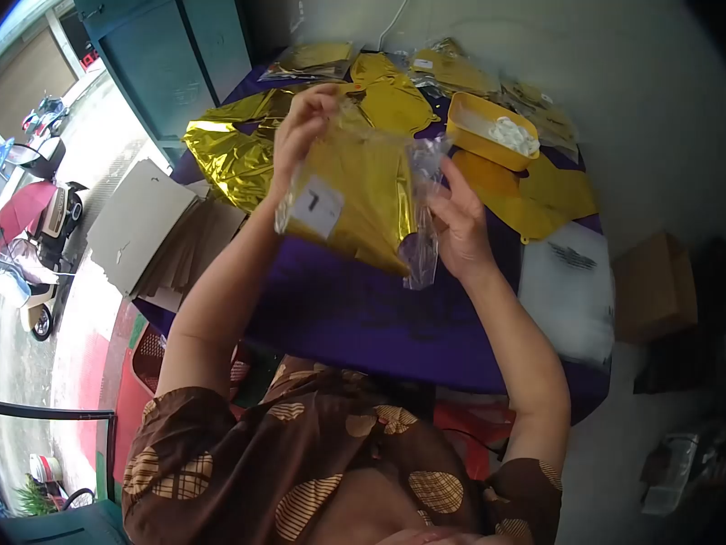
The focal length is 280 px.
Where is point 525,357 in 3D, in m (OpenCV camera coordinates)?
(0.193, 0.099, 0.277)

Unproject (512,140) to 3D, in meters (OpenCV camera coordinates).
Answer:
(0.284, -0.246, 0.427)

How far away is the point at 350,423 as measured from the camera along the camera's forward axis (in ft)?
0.858

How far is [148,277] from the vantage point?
0.296 metres

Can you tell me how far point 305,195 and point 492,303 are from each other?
23.7cm

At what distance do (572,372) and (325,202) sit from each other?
44.6 cm

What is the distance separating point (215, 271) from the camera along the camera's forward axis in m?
0.275

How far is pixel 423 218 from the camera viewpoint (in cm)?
30.0

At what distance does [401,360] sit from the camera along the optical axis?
1.192 feet

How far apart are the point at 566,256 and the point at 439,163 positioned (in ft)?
0.967

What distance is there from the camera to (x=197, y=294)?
0.265 metres

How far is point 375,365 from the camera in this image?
0.371 metres

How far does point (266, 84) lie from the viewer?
54.6 cm

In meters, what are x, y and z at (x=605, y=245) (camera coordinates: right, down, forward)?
(0.499, -0.054, 0.408)

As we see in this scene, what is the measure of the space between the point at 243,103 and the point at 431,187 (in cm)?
50.5

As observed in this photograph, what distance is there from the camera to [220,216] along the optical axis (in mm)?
385

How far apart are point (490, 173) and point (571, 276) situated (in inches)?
9.39
